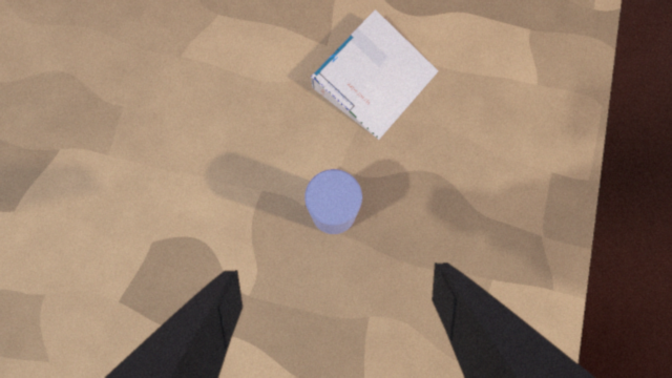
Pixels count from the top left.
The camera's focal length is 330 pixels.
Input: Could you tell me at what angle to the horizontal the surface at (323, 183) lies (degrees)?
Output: 0°
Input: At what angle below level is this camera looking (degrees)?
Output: 77°
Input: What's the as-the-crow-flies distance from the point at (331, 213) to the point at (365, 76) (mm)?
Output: 142 mm
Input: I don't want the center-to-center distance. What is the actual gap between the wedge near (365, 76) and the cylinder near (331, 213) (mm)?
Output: 56 mm
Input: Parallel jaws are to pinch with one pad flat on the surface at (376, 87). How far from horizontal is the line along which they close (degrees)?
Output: 77°
